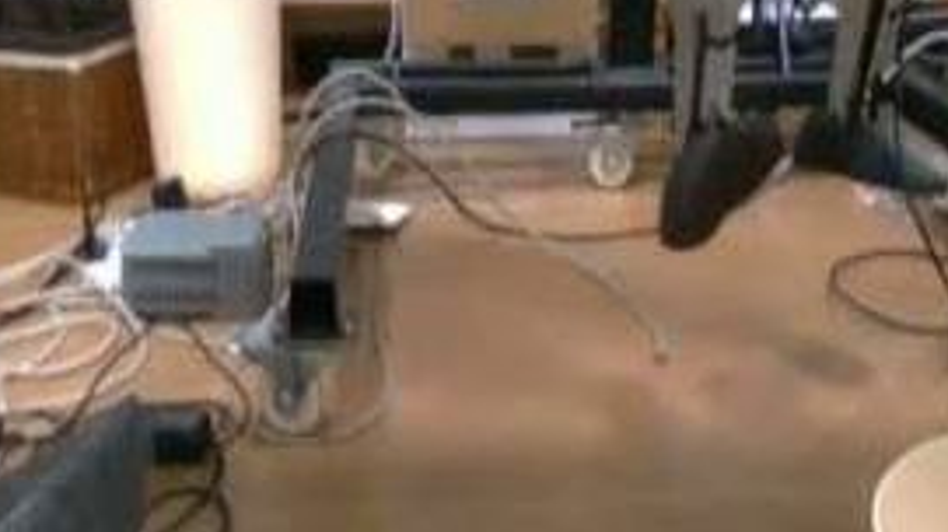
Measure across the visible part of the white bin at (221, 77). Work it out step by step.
Physical size ~ 20.6 cm
Opposite edges: (143, 79), (276, 76)
Size in pixels = sqrt((276 - 143)**2 + (79 - 76)**2) = 133 px
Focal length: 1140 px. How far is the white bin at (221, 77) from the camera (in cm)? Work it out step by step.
Depth = focal length * physical size / size in pixels = 1140 * 20.6 / 133 = 176.6 cm
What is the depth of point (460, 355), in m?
1.38
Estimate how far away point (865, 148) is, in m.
1.28
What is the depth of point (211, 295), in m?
1.45
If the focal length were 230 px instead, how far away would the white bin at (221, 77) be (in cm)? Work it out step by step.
Depth = focal length * physical size / size in pixels = 230 * 20.6 / 133 = 35.6 cm
